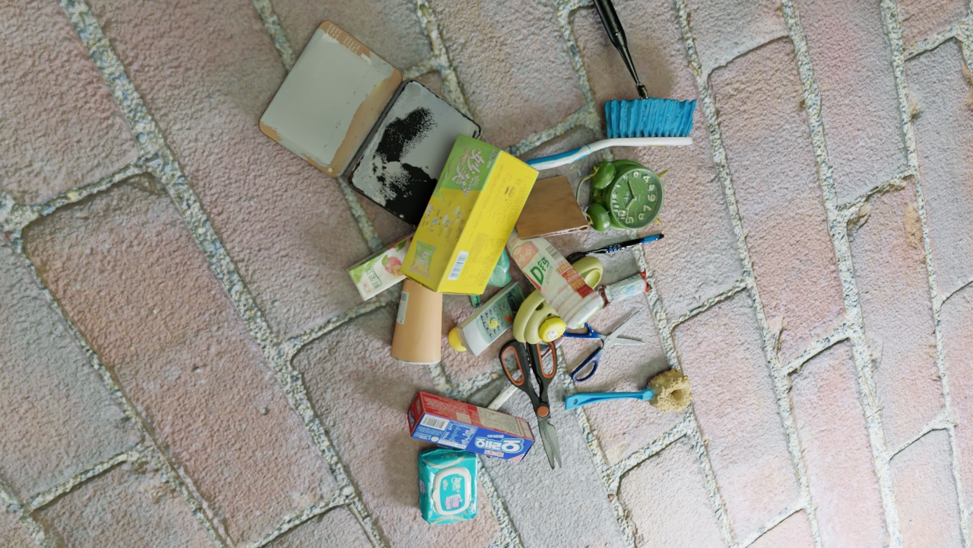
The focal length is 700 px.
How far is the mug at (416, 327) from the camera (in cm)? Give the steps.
Edges: (425, 287), (414, 364)
Actual span across the view ≈ 11.8 cm
Apparent span = √((425 - 414)² + (364 - 287)²) = 78 px
Distance from the camera = focal length · actual span / apparent span = 700 · 11.8 / 78 = 105.9 cm
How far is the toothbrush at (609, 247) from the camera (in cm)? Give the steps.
Edges: (566, 259), (662, 233)
Actual span across the view ≈ 16.7 cm
Apparent span = √((662 - 566)² + (259 - 233)²) = 99 px
Distance from the camera = focal length · actual span / apparent span = 700 · 16.7 / 99 = 118.1 cm
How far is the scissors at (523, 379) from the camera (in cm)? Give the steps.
Edges: (518, 341), (560, 466)
Actual span across the view ≈ 21.9 cm
Apparent span = √((560 - 518)² + (466 - 341)²) = 132 px
Distance from the camera = focal length · actual span / apparent span = 700 · 21.9 / 132 = 116.1 cm
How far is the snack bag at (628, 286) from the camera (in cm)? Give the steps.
Edges: (601, 296), (647, 279)
Actual span across the view ≈ 8.4 cm
Apparent span = √((647 - 601)² + (296 - 279)²) = 49 px
Distance from the camera = focal length · actual span / apparent span = 700 · 8.4 / 49 = 120.0 cm
